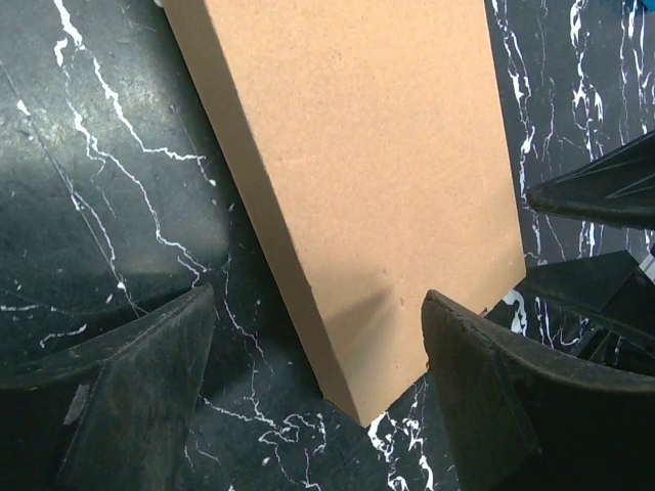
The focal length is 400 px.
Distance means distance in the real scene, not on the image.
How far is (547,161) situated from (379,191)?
0.665 ft

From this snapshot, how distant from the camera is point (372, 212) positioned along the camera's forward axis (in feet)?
0.494

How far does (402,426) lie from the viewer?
0.750 feet

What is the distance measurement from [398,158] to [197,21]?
83 millimetres

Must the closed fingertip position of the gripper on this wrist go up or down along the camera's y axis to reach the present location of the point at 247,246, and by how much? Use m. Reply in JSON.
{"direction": "up", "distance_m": 0.020}

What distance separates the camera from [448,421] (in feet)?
0.376

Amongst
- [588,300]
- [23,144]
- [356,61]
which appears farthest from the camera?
[588,300]

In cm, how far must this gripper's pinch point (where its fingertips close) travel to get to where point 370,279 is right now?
2.3

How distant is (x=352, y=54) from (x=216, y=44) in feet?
0.158

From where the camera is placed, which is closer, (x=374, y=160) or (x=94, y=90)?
(x=94, y=90)

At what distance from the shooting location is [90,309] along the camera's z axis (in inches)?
5.08

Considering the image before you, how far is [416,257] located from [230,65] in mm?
102

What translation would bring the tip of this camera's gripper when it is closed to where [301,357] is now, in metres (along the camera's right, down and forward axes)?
(-0.007, 0.030, 0.032)

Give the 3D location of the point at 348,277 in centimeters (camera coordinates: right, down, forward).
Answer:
(1.0, 1.1, 14.8)

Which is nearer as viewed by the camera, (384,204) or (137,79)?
(137,79)

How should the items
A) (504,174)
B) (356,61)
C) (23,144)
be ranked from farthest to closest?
1. (504,174)
2. (356,61)
3. (23,144)

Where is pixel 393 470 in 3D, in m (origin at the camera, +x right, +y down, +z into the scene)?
(0.042, 0.128, 0.229)

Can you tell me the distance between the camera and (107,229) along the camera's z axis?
129 mm

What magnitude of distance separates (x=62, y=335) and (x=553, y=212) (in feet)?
0.758

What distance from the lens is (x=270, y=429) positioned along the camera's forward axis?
0.176 m

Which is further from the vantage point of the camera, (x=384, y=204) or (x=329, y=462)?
(x=329, y=462)

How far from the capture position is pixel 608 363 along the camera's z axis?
1.259 feet

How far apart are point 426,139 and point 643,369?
0.358 meters

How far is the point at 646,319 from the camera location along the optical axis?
9.20 inches

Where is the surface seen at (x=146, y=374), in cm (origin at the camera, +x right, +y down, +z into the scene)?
(-4.0, 2.9, 9.2)

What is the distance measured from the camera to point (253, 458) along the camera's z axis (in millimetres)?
172

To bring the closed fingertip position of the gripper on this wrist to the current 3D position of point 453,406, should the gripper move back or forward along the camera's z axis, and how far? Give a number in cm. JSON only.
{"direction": "back", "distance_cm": 3.9}
